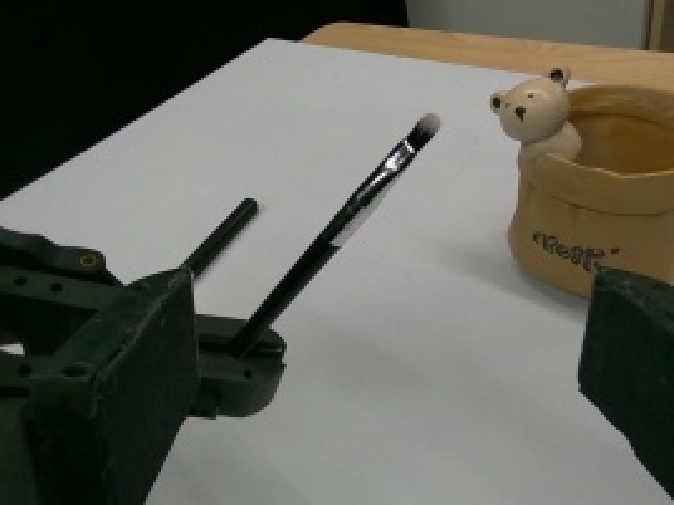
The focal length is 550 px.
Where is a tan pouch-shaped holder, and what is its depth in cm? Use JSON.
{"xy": [609, 207], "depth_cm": 21.5}
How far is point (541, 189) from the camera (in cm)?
23.4
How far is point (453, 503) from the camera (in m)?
0.209
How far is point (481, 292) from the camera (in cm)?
28.1
